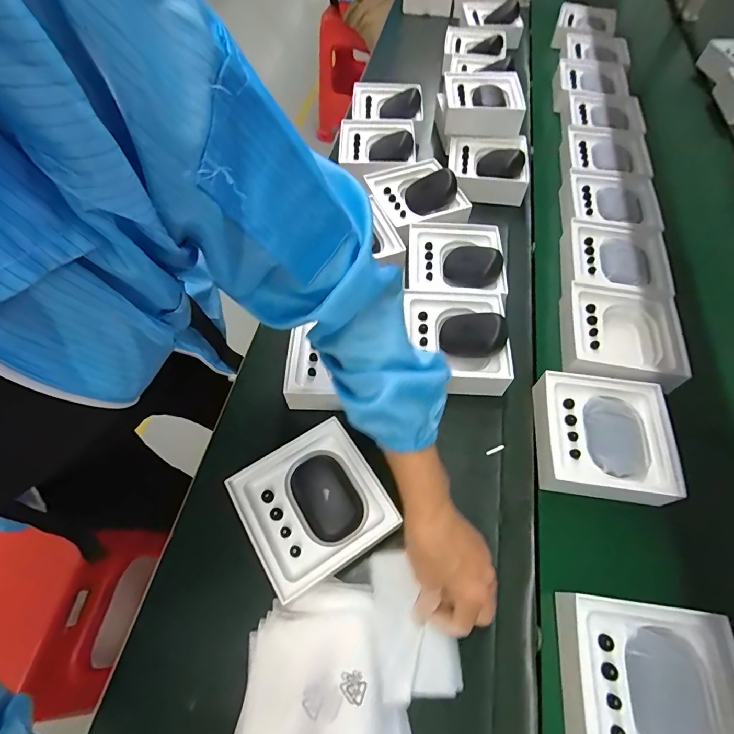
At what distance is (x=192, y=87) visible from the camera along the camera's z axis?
0.544ft

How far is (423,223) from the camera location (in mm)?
622

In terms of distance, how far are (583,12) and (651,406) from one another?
1.137m

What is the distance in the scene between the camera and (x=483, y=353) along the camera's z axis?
510 millimetres

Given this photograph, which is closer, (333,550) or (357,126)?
(333,550)

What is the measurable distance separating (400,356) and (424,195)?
449mm

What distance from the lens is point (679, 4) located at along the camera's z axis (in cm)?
122.1

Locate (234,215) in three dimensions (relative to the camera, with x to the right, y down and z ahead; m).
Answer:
(-0.075, -0.086, 0.228)

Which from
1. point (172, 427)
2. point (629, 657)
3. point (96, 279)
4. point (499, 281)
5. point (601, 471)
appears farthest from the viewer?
point (172, 427)

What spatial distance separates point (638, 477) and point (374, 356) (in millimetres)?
333

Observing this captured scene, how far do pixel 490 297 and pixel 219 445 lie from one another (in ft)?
1.420

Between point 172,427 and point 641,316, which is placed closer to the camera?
point 641,316

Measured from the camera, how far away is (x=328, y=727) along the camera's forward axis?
13.65 inches

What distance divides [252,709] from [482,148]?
33.90 inches

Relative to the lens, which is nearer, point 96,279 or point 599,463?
point 96,279

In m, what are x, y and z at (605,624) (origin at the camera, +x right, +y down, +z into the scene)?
(0.217, 0.235, 0.366)

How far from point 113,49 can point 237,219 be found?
97mm

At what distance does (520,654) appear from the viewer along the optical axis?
0.372 m

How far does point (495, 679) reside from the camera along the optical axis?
0.370 meters

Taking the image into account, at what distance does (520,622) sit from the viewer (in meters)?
0.384

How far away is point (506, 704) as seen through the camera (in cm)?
36.0

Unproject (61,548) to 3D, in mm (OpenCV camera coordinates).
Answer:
(-521, 311, 686)

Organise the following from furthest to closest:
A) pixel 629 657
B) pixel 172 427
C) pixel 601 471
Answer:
pixel 172 427 > pixel 601 471 > pixel 629 657
